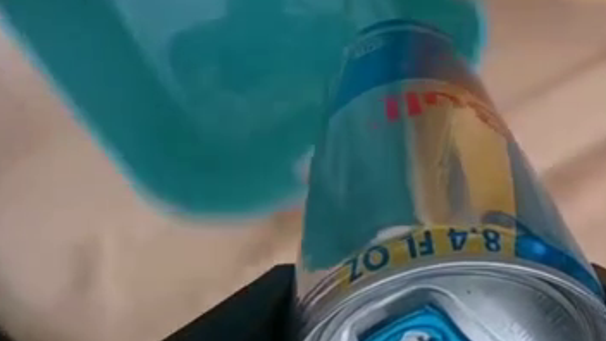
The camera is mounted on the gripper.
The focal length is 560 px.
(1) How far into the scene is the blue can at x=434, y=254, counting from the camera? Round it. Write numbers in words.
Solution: eight centimetres
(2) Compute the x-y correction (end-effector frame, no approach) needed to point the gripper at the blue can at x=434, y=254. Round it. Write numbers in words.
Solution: left: zero centimetres; up: two centimetres
